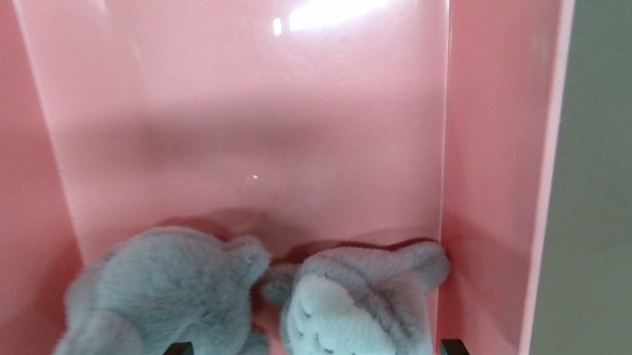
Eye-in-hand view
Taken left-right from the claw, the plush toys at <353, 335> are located 1.5 centimeters right.
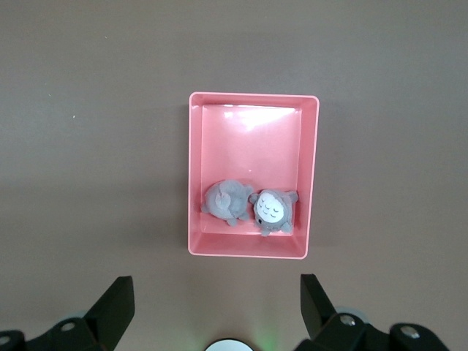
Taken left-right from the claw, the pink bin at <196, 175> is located 6.9 centimeters left.
